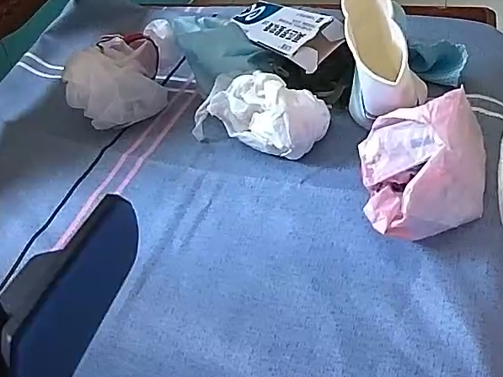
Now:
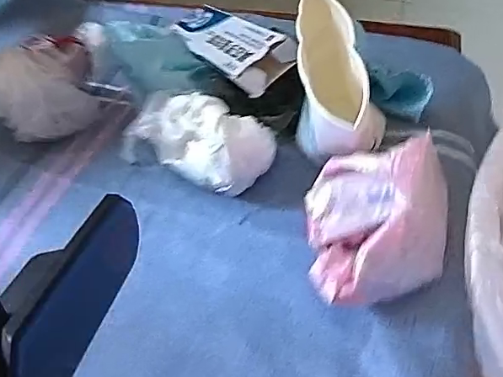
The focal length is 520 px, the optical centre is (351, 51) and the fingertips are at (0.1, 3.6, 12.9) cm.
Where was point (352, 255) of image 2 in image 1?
[399, 194]
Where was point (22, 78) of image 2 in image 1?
[97, 72]
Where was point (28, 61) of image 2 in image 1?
[101, 56]
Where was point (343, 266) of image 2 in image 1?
[392, 204]
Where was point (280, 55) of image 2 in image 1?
[329, 34]
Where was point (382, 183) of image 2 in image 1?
[423, 129]
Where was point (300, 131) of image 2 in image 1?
[351, 102]
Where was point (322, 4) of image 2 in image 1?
out of view
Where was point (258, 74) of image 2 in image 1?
[311, 52]
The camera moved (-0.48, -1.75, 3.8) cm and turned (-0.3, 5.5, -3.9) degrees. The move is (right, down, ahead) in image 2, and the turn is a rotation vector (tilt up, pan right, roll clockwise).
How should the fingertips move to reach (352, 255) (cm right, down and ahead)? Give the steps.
In image 1: (399, 194)
Lens distortion: too large to triangulate
Estimated depth ~ 20.8 cm
Right of the camera ~ 0.1 cm
Down from the camera ~ 8.6 cm
Offset = (right, down, depth) - fingertips = (0.1, 8.6, 20.8) - (0.1, 3.6, 12.9) = (0.0, 5.0, 7.9) cm
Between the fingers? no
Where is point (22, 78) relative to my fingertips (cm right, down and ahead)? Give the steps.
In image 1: (97, 72)
Lens distortion: too large to triangulate
Estimated depth ~ 27.6 cm
Right of the camera ~ -20.4 cm
Down from the camera ~ 1.7 cm
Offset = (right, down, depth) - fingertips = (-20.4, 1.7, 27.6) - (0.1, 3.6, 12.9) = (-20.5, -1.9, 14.7) cm
Between the fingers? no
